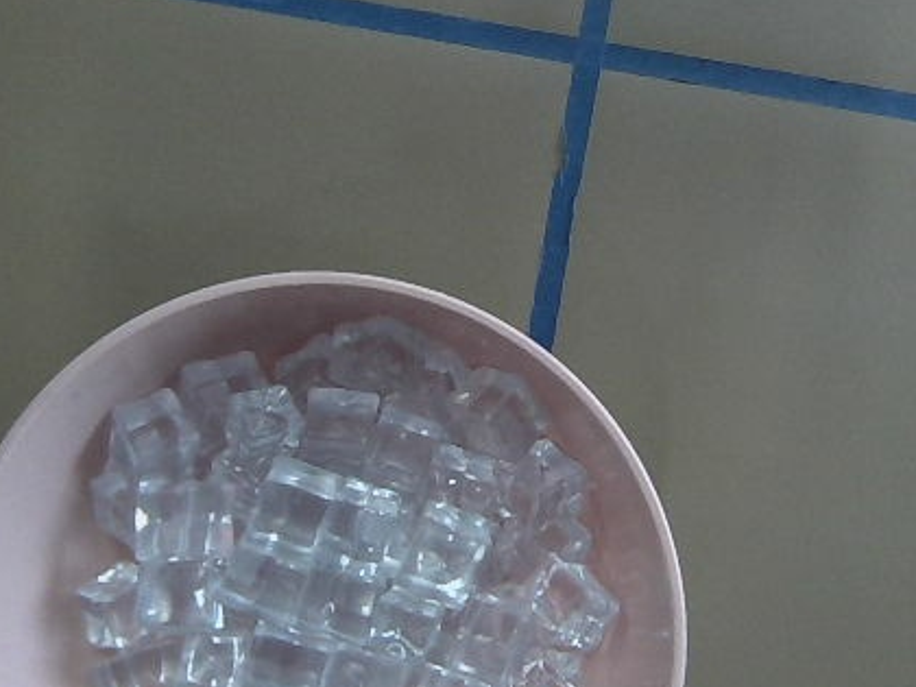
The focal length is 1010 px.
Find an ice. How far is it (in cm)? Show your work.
Pixel: (110, 596)
Endpoints: (106, 573), (111, 649)
Size in pixels = √((111 − 106)² + (649 − 573)²) = 76 px
True size ≈ 2.4 cm
Distance from the camera = focal length × true size ÷ size in pixels = 1010 × 2.4 ÷ 76 = 31.9 cm
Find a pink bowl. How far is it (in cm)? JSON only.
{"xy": [18, 659], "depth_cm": 29.6}
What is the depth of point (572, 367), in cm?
37.2
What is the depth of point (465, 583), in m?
0.314
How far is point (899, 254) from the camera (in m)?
0.375
